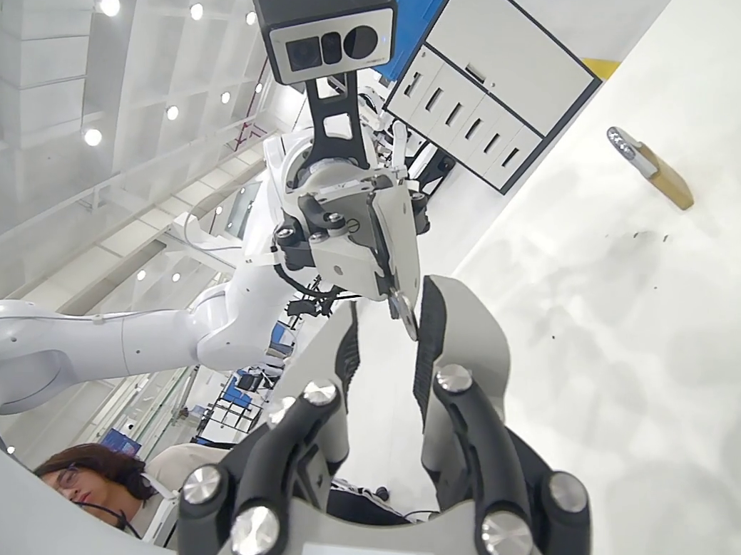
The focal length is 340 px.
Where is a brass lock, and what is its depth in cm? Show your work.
Position in the image: (653, 170)
Edges: (608, 128), (693, 204)
Size in the image = √((693 − 608)² + (204 − 128)²) = 114 px
Physical size ≈ 6.9 cm
Distance = focal length × physical size ÷ size in the image = 340 × 6.9 ÷ 114 = 20.6 cm
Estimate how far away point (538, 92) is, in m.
1.773
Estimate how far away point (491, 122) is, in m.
1.938
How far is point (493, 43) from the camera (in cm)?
170.5
